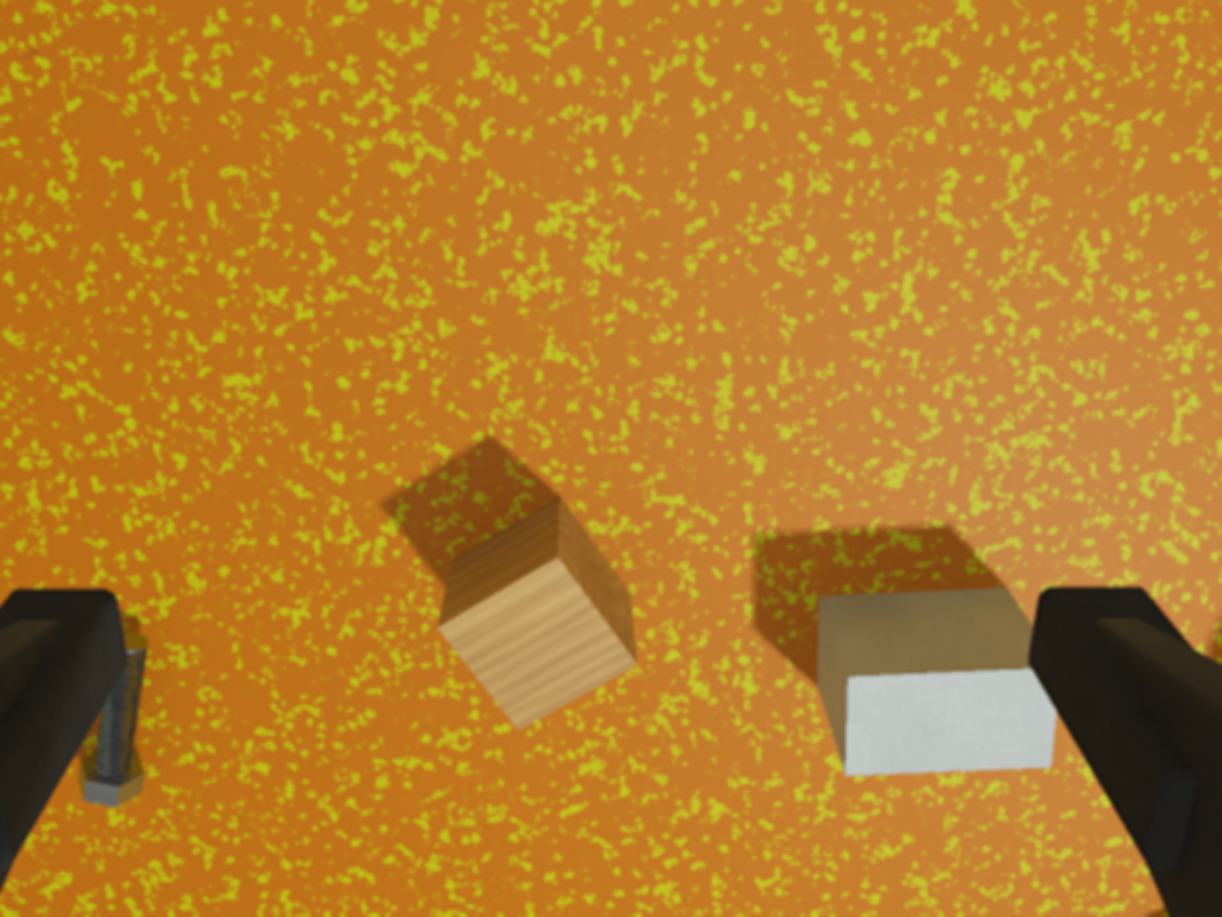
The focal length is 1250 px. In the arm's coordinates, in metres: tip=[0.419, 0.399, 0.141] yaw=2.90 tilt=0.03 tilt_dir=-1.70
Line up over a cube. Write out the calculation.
Cube: pixel (538, 615)
Going straight down, the gripper lands at: (577, 261)
Offset right in the picture ≈ -0.007 m
Offset up in the picture ≈ -0.063 m
Picture right, in the arm's axes = (cos(yaw), sin(yaw)) = (cos(2.90), sin(2.90)) = (-0.971, 0.239)
Picture up, in the arm's axes = (-sin(yaw), cos(yaw)) = (-0.239, -0.971)
Move = offset right × picture right + offset up × picture up = -0.007 × (-0.971, 0.239) + (-0.063) × (-0.239, -0.971) = (0.022, 0.059) m
New position = tip + move = (0.419, 0.399) + (0.022, 0.059) = (0.441, 0.458) m
Distance to move = √(0.022² + 0.059²) = 0.063 m
Lined up before the move (within 0.02 m)? 0.063 ≥ 0.02, so no
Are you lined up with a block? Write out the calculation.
Block: pixel (932, 683)
Going straight down, the gripper lands at: (577, 261)
Offset right in the picture ≈ 0.067 m
Offset up in the picture ≈ -0.075 m
Picture right, in the arm's axes = (cos(yaw), sin(yaw)) = (cos(2.90), sin(2.90)) = (-0.971, 0.239)
Picture up, in the arm's axes = (-sin(yaw), cos(yaw)) = (-0.239, -0.971)
Move = offset right × picture right + offset up × picture up = 0.067 × (-0.971, 0.239) + (-0.075) × (-0.239, -0.971) = (-0.047, 0.089) m
New position = tip + move = (0.419, 0.399) + (-0.047, 0.089) = (0.372, 0.488) m
Distance to move = √((-0.047)² + 0.089²) = 0.101 m
Lined up (within 0.02 m)? 0.101 ≥ 0.02, so no
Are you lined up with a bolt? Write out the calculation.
Bolt: pixel (117, 737)
Going straight down, the gripper lands at: (577, 261)
Offset right in the picture ≈ -0.100 m
Offset up in the picture ≈ -0.103 m
Picture right, in the arm's axes = (cos(yaw), sin(yaw)) = (cos(2.90), sin(2.90)) = (-0.971, 0.239)
Picture up, in the arm's axes = (-sin(yaw), cos(yaw)) = (-0.239, -0.971)
Move = offset right × picture right + offset up × picture up = -0.100 × (-0.971, 0.239) + (-0.103) × (-0.239, -0.971) = (0.122, 0.076) m
New position = tip + move = (0.419, 0.399) + (0.122, 0.076) = (0.541, 0.475) m
Distance to move = √(0.122² + 0.076²) = 0.144 m
Lined up (within 0.02 m)? 0.144 ≥ 0.02, so no
